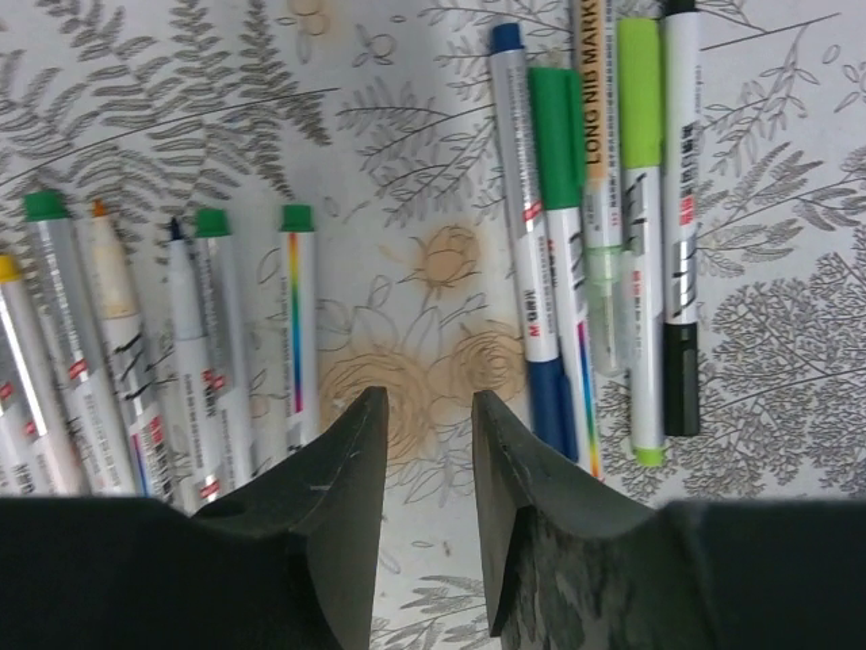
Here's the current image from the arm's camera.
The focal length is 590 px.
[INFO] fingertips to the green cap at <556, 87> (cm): 9.7
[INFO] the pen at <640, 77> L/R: right
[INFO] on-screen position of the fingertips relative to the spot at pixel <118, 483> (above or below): above
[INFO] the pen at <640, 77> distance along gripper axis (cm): 8.3
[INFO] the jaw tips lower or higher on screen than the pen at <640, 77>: lower
